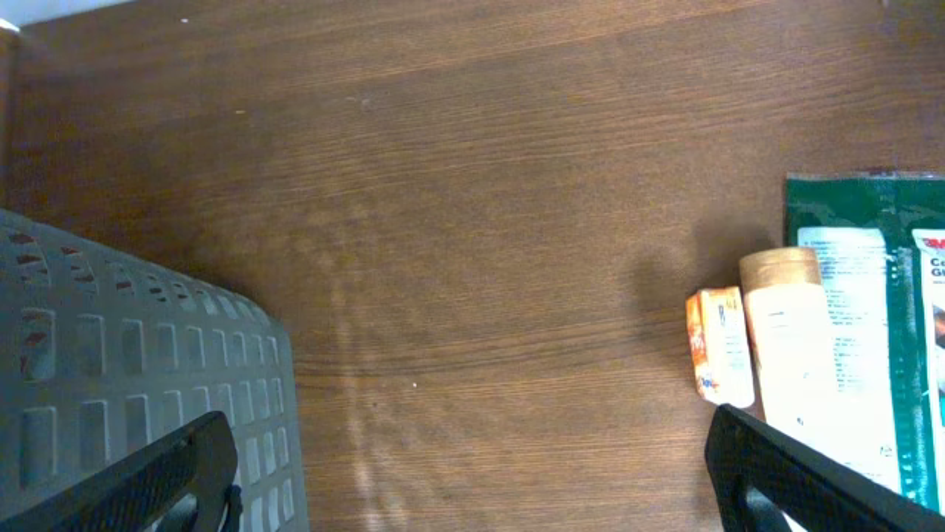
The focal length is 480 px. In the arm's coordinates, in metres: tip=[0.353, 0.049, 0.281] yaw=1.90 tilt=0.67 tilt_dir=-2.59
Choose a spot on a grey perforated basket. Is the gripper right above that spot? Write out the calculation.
Grey perforated basket: pixel (139, 348)
Where the gripper would land: (536, 380)
Offset right in the picture ≈ -0.178 m
Offset up in the picture ≈ 0.020 m
Picture right, in the arm's axes = (cos(yaw), sin(yaw)) = (cos(1.90), sin(1.90)) = (-0.323, 0.946)
Picture up, in the arm's axes = (-sin(yaw), cos(yaw)) = (-0.946, -0.323)
Move = offset right · picture right + offset up · picture up = -0.178 · (-0.323, 0.946) + 0.020 · (-0.946, -0.323) = (0.039, -0.175) m
Goal = tip + move = (0.353, 0.049) + (0.039, -0.175) = (0.392, -0.126) m
Length of the move = √(0.039² + (-0.175)²) = 0.179 m
Lined up (within 0.02 m)? 0.179 ≥ 0.02, so no
